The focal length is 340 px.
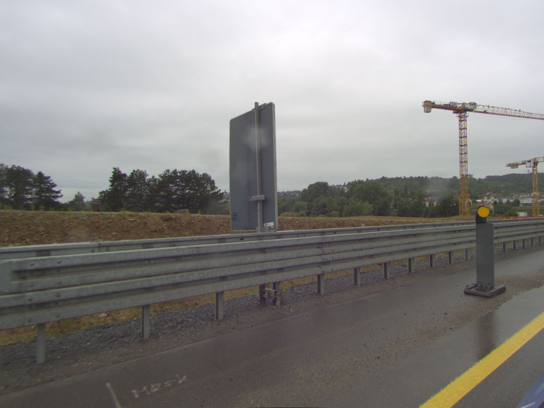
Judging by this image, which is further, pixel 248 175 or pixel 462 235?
pixel 462 235

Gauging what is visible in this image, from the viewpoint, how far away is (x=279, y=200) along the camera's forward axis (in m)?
5.36

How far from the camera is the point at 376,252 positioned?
6591 millimetres

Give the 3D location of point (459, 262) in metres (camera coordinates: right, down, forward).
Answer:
(5.02, 1.51, 8.81)

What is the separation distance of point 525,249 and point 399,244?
762 cm

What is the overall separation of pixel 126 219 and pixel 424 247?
30.3ft

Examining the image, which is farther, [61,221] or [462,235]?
[61,221]

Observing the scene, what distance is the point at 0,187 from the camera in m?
77.3

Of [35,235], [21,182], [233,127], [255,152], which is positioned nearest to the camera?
[255,152]

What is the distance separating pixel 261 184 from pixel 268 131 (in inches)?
33.1

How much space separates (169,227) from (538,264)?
11.3 meters

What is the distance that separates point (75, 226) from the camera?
33.7 feet

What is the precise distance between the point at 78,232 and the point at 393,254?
8931 mm

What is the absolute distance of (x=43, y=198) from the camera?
266 ft

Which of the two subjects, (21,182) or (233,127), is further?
(21,182)

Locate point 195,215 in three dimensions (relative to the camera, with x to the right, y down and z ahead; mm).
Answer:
(-3030, 441, 13616)

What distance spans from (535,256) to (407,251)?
552 centimetres

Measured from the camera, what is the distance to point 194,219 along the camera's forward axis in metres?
13.0

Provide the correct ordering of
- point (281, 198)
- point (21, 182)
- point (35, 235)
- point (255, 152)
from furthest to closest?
point (21, 182) → point (35, 235) → point (255, 152) → point (281, 198)

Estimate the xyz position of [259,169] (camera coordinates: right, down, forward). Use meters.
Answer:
(-0.20, -0.55, 5.58)

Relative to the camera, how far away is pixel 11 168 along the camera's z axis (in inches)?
3058

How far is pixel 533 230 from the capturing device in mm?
12301

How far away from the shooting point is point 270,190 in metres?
5.48
